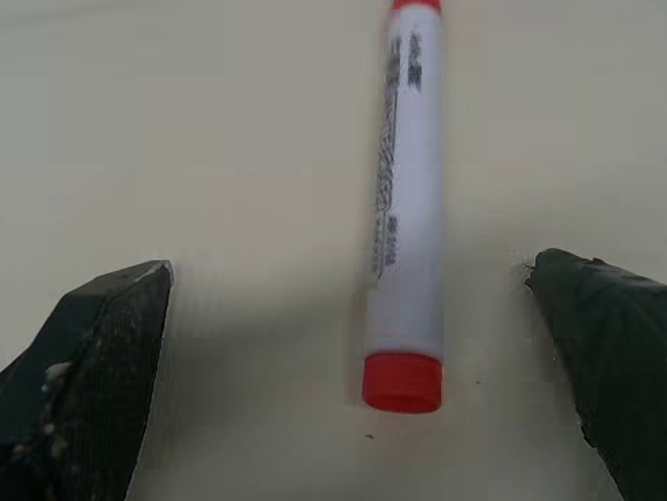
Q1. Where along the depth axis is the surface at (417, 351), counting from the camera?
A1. Roughly 88 millimeters.

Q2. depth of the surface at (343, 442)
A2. Roughly 92 millimeters.

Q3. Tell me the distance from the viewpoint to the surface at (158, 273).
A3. Roughly 92 millimeters.

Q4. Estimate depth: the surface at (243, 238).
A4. Roughly 110 millimeters.

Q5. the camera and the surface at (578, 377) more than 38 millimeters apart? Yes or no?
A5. Yes.

